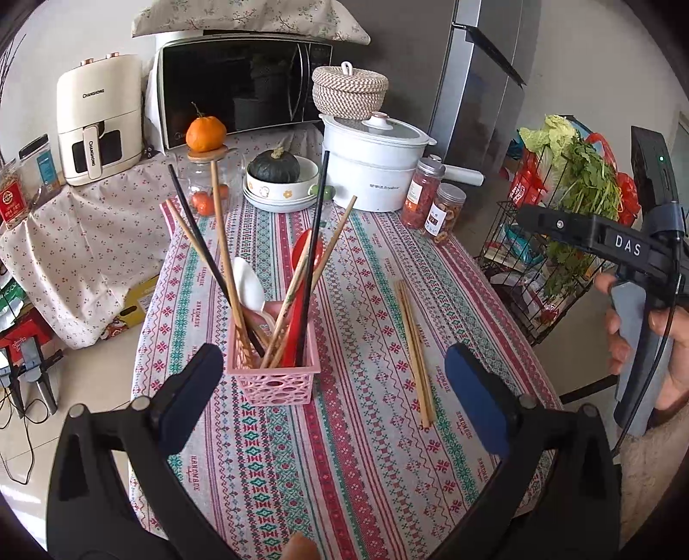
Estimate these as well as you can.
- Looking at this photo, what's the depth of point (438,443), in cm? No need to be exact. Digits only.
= 24
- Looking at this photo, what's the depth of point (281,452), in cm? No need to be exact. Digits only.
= 22
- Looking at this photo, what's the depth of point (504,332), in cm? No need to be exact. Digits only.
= 36
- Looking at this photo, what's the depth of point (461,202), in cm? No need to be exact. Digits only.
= 44
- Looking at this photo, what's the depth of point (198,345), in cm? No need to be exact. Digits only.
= 30
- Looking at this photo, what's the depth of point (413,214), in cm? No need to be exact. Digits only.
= 52
